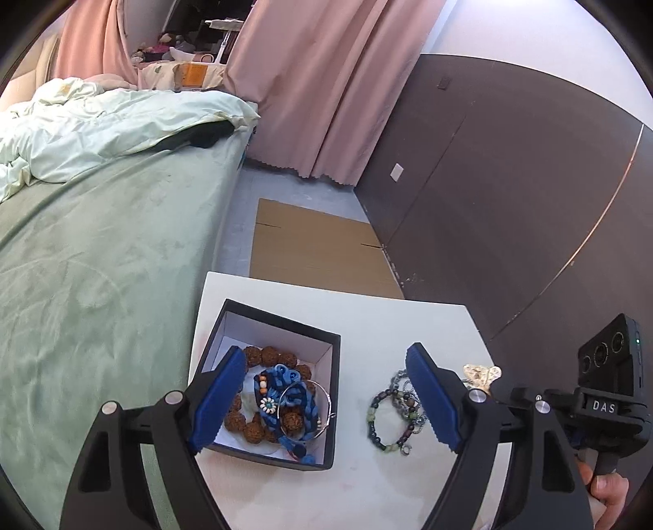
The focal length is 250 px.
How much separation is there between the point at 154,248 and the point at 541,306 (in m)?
0.896

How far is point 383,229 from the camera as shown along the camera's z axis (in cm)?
139.9

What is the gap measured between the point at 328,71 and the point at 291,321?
1528 mm

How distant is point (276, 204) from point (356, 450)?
1.299 m

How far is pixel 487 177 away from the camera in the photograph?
2.440 feet

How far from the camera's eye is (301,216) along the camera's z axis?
1.324m

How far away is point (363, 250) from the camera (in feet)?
4.271

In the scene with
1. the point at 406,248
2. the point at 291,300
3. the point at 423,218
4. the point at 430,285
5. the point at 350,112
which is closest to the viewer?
the point at 291,300

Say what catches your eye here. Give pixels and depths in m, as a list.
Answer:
- white rectangular desk (408, 322): 0.354 m

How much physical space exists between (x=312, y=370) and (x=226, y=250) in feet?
2.758

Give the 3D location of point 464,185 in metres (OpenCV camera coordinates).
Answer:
(0.560, -0.380, 0.856)

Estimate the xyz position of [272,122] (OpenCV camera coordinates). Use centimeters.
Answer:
(-32.6, -95.0, 128.1)

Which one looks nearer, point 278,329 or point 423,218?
point 278,329

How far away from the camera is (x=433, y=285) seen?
0.986m

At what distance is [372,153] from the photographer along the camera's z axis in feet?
5.208

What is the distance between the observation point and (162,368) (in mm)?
190

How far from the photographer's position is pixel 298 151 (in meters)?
1.478
